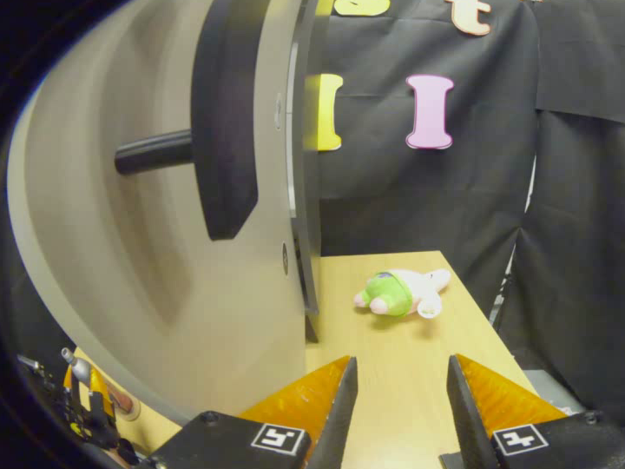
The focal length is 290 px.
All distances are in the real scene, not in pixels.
How far does the spot at pixel 583,348 sit from the spot at pixel 456,209? Reply in plain English. The distance of the spot at pixel 456,209 from the spot at pixel 583,348 is about 786 millimetres.
From this vantage point, how far off is the spot at pixel 583,348? Reply in plain English. The distance from the camera to the spot at pixel 583,348 is 477 millimetres.
What is the depth value of the spot at pixel 371,155? Reply in plain English. The distance between the lens and the spot at pixel 371,155 is 974 millimetres.
Is it the spot at pixel 498,205 or the spot at pixel 584,265 that's farther from the camera? Reply in plain English. Of the spot at pixel 498,205 and the spot at pixel 584,265, the more remote from the camera is the spot at pixel 498,205.
